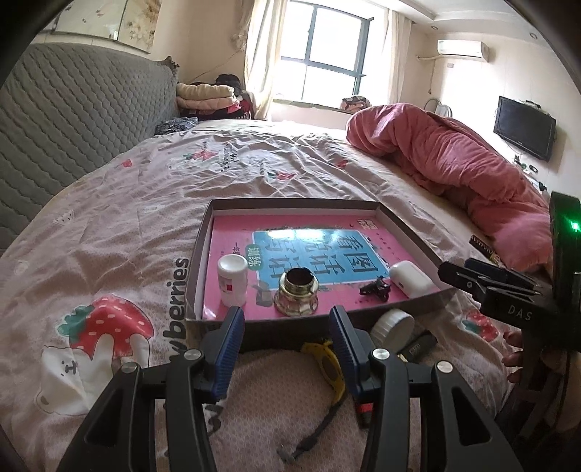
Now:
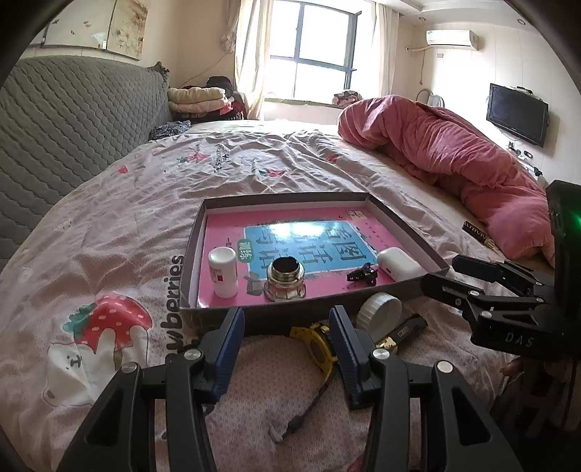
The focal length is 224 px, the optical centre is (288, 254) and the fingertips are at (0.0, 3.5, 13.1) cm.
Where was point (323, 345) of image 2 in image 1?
[336, 363]
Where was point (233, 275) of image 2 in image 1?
[243, 285]
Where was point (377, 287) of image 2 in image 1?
[391, 303]
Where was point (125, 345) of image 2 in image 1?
[125, 354]
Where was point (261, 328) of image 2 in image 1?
[271, 342]
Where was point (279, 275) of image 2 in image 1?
[293, 287]
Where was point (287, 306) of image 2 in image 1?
[299, 321]
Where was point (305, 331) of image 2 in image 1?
[318, 347]
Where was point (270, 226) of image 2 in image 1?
[279, 232]
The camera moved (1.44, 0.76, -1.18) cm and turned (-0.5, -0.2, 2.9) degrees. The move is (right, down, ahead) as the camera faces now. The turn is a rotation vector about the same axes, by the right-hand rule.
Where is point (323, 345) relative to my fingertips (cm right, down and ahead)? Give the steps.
Match in image 1: (336, 363)
Lens distortion: too large to triangulate
Depth by eye ≈ 16.4 cm
Right of the camera ≈ 2.7 cm
Down from the camera ≈ 7.2 cm
From the fingertips = (right, down, depth) - fingertips = (2.7, 7.2, 16.4) - (0.0, 3.5, 13.1) = (2.7, 3.7, 3.3) cm
Is that point where the fingertips would close? no
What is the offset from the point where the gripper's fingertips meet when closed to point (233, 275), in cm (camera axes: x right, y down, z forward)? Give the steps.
Match in image 1: (243, 285)
Lens distortion: too large to triangulate
Depth by eye ≈ 20.4 cm
Right of the camera ≈ -5.2 cm
Down from the camera ≈ 2.0 cm
From the fingertips = (right, down, depth) - fingertips = (-5.2, 2.0, 20.4) - (0.0, 3.5, 13.1) = (-5.2, -1.5, 7.3) cm
Is that point where the fingertips would close? no
